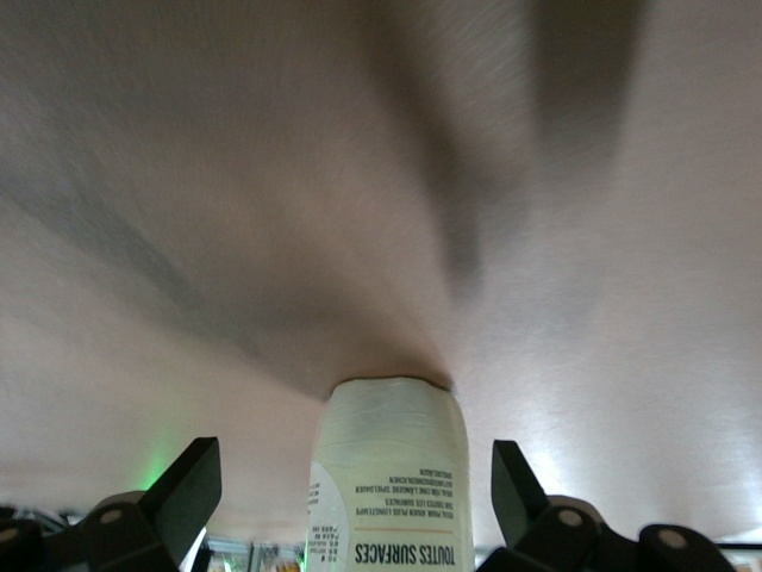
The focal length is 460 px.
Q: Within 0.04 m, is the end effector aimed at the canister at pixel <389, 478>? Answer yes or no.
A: Yes
